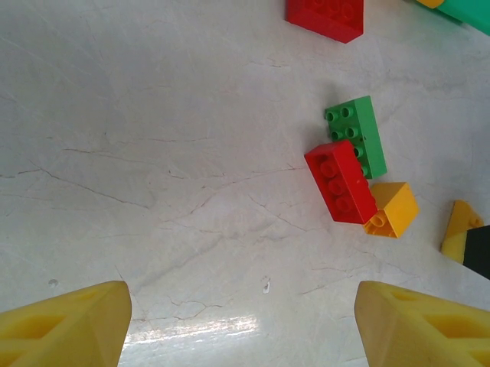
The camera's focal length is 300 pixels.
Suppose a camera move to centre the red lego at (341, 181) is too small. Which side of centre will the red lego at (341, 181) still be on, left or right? right
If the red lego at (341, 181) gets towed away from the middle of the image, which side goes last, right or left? left
